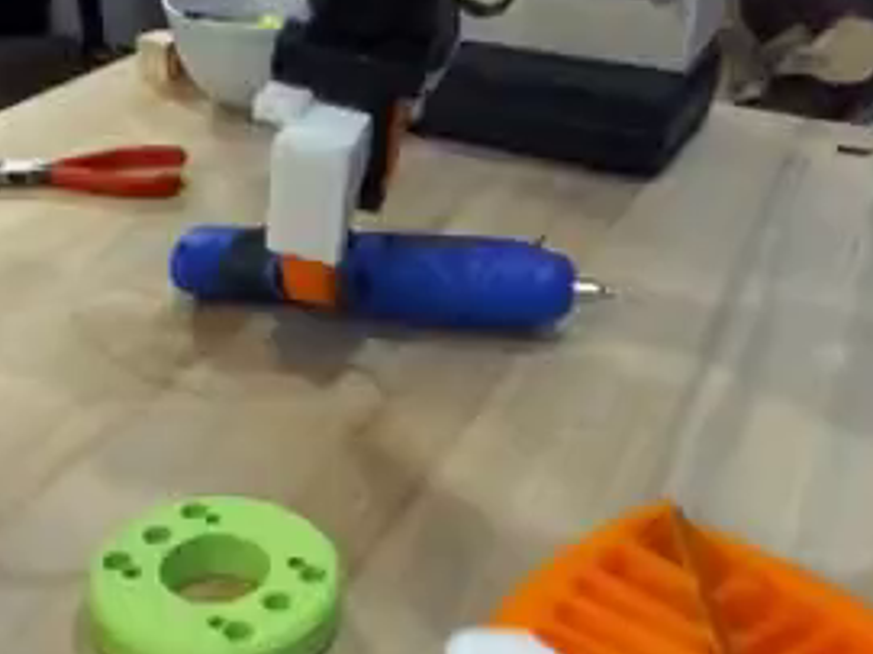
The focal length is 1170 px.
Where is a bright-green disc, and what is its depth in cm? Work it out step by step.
Location: (217, 575)
Edge pixels: (88, 596), (339, 596)
Apparent span = 339 - 88 = 251 px
Actual span ≈ 8.5 cm
Distance from the camera = focal length · actual span / apparent span = 1170 · 8.5 / 251 = 39.6 cm
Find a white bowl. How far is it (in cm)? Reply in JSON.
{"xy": [223, 40], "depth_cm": 79.9}
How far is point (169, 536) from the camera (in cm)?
42.7
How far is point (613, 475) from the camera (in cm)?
50.2
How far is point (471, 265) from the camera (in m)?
0.575
